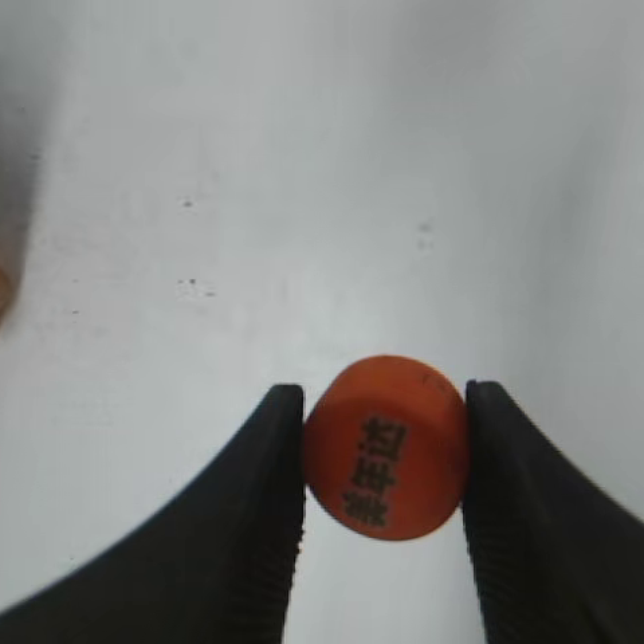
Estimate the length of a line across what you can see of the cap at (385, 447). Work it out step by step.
Actual size ≈ 3.1 cm
Edge pixels: (385, 356), (385, 540)
Size in pixels = 540 − 356 = 184 px
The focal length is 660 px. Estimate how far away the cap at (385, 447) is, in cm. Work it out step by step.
Depth = focal length × actual size ÷ size in pixels = 660 × 3.1 ÷ 184 = 11.1 cm
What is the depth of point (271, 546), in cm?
8.8
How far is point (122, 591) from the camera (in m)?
0.063
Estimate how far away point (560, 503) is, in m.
0.079
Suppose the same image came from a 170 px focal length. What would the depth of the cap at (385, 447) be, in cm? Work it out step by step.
Depth = focal length × actual size ÷ size in pixels = 170 × 3.1 ÷ 184 = 2.9 cm
